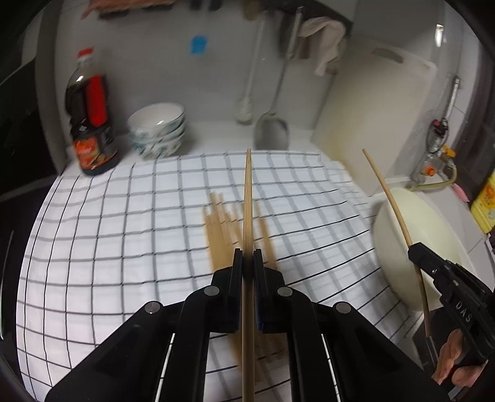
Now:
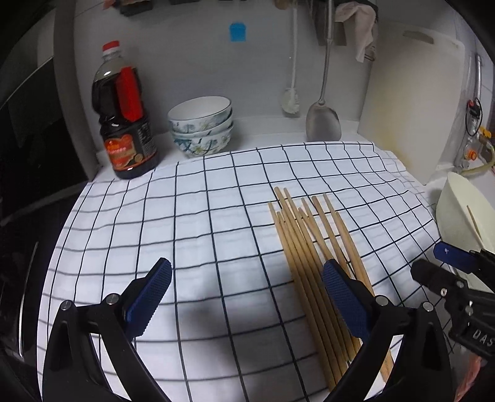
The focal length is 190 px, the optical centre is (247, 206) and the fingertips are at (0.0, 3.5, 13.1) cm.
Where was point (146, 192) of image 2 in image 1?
[105, 190]
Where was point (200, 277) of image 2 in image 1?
[141, 265]
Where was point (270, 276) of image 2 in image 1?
[194, 268]
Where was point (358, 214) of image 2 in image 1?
[286, 221]
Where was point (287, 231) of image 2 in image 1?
[213, 232]
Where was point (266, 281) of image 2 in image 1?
[191, 272]
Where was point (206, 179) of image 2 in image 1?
[155, 181]
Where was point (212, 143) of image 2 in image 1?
[163, 149]
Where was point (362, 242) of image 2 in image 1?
[283, 246]
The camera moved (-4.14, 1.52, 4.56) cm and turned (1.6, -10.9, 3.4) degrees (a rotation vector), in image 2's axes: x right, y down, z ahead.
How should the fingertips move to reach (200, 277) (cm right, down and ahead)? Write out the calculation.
Match in image 1: (141, 265)
Lens distortion: too large to triangulate
Estimated depth ≈ 17.9 cm
Right of the camera ≈ -4.8 cm
Down from the camera ≈ 7.2 cm
From the fingertips = (right, down, depth) − fingertips = (-4.8, 7.2, 17.9) − (0.0, 3.5, 13.1) = (-4.8, 3.7, 4.8) cm
Is that point where the fingertips would close? no
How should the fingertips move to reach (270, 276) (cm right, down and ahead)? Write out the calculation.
Match in image 1: (194, 268)
Lens distortion: too large to triangulate
Estimated depth ≈ 18.2 cm
Right of the camera ≈ 2.3 cm
Down from the camera ≈ 7.1 cm
From the fingertips = (right, down, depth) − fingertips = (2.3, 7.1, 18.2) − (0.0, 3.5, 13.1) = (2.3, 3.6, 5.1) cm
Is that point where the fingertips would close? no
